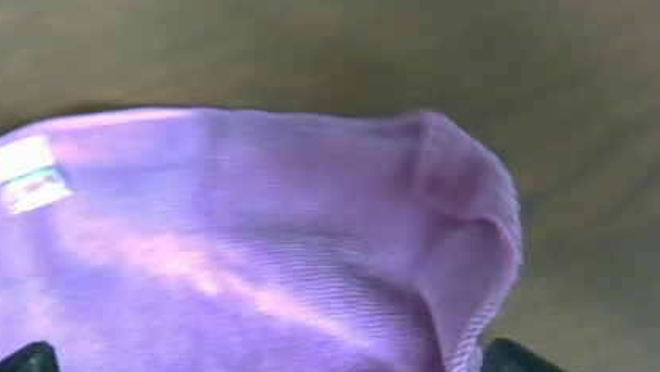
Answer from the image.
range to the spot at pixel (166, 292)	0.212 metres
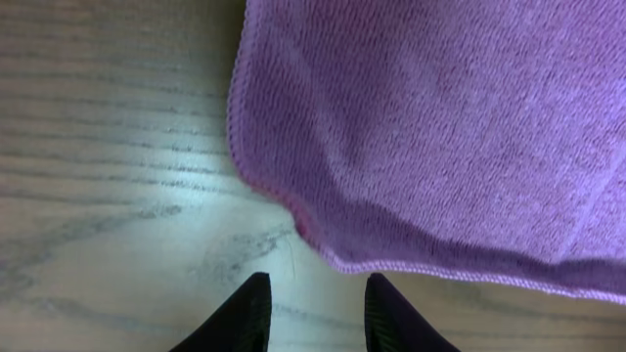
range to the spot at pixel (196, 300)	0.144 metres
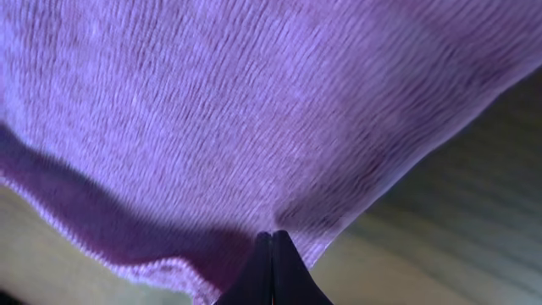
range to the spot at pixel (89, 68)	0.103 metres
